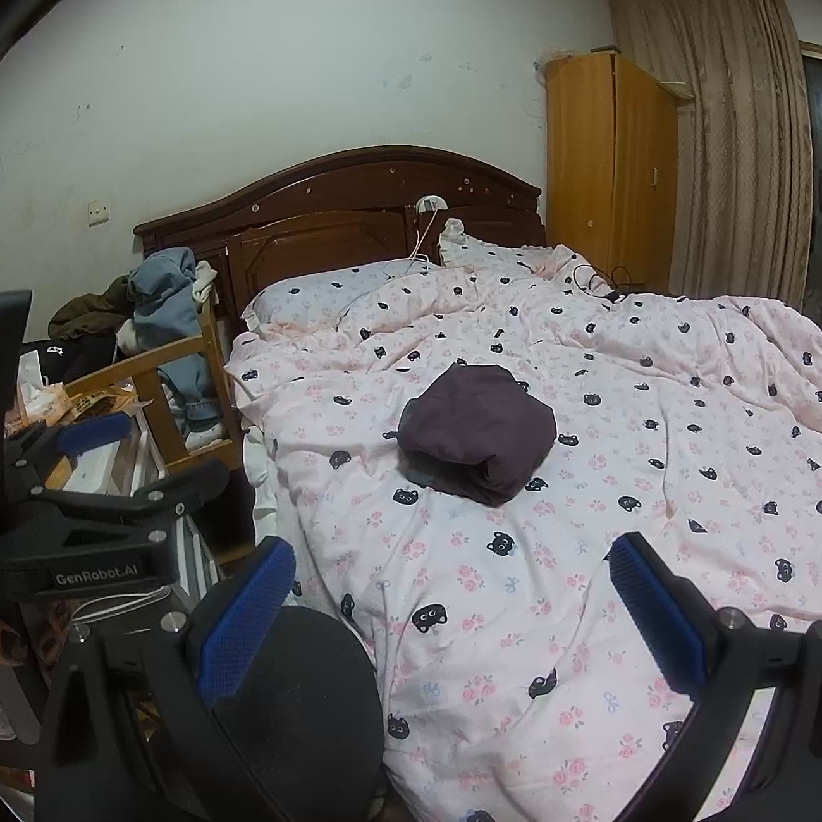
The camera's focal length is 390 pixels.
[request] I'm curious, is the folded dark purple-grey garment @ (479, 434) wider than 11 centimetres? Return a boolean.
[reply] true
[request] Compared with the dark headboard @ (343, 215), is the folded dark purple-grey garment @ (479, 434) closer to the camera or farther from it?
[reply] closer
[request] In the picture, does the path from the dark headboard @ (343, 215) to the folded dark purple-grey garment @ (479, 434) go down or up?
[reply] down
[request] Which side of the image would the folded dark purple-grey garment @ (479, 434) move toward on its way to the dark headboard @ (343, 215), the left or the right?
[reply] left
